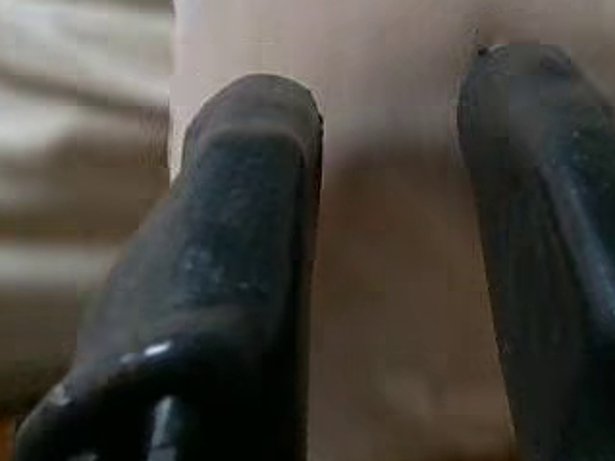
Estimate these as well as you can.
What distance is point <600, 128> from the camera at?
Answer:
7 centimeters.
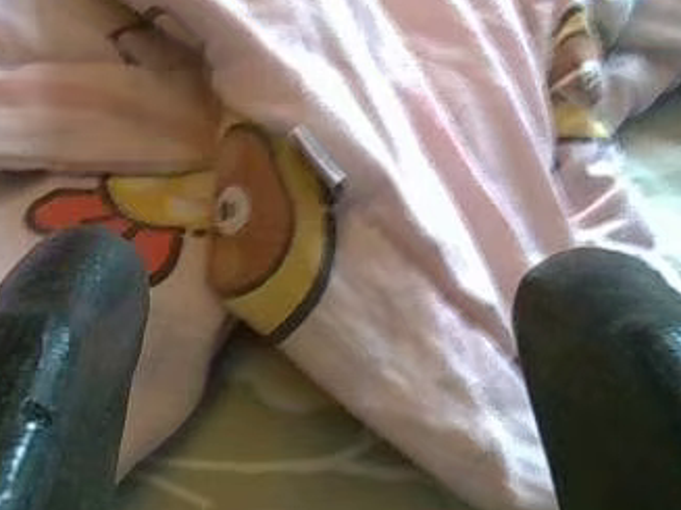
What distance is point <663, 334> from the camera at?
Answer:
8 centimeters.
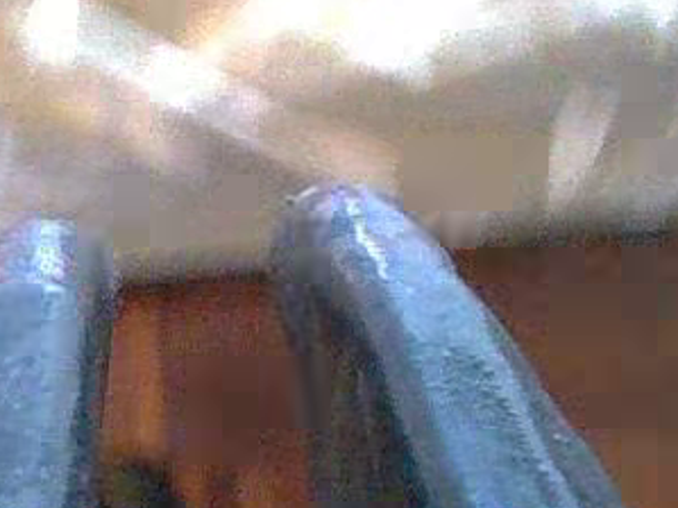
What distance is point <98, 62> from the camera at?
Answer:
30 centimeters.
